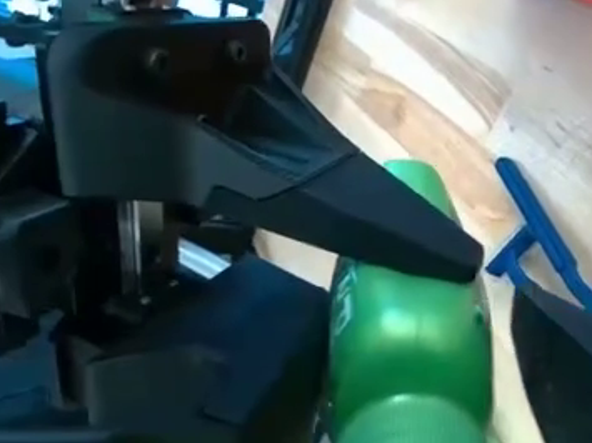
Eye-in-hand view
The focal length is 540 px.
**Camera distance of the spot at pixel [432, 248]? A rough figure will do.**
That's 9 centimetres.

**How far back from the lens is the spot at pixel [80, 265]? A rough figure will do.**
Roughly 14 centimetres.

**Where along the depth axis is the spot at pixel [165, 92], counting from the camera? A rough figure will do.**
Depth: 12 centimetres.

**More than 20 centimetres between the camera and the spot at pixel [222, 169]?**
no

